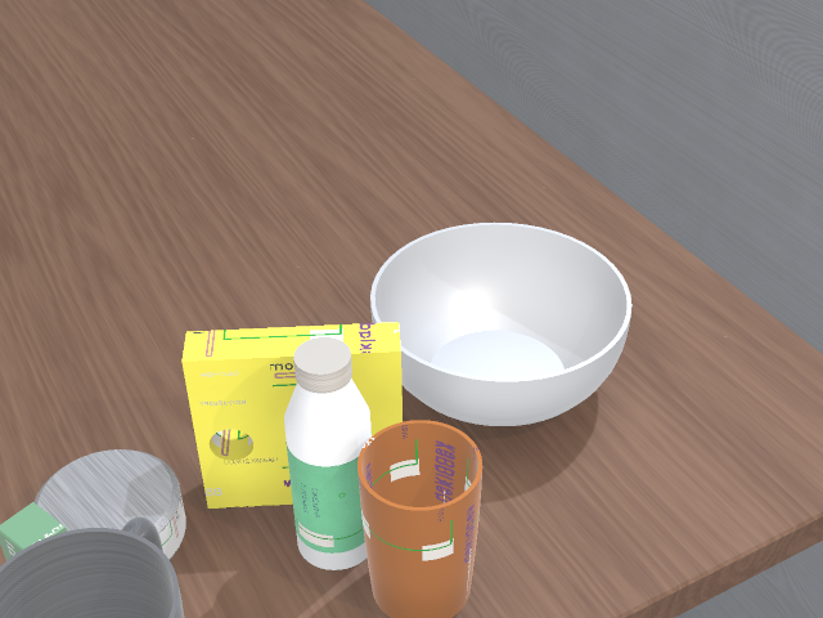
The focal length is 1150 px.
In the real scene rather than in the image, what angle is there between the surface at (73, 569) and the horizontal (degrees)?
~88°
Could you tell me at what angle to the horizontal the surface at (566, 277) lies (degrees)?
~72°
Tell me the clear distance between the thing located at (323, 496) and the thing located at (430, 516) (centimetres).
~0.5 centimeters
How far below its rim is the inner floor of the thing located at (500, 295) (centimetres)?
~6.9 centimeters
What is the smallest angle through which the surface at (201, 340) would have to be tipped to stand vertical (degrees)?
~90°
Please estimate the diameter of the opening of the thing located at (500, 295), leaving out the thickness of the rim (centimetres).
~16.5 centimeters
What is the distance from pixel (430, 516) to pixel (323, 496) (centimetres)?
~8.0 centimeters
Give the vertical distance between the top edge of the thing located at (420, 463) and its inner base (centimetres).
~9.5 centimeters
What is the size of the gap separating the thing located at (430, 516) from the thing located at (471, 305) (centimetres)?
~6.8 centimeters
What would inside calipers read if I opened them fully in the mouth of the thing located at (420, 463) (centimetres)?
~6.1 centimeters
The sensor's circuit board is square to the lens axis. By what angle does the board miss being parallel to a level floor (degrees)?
~52°
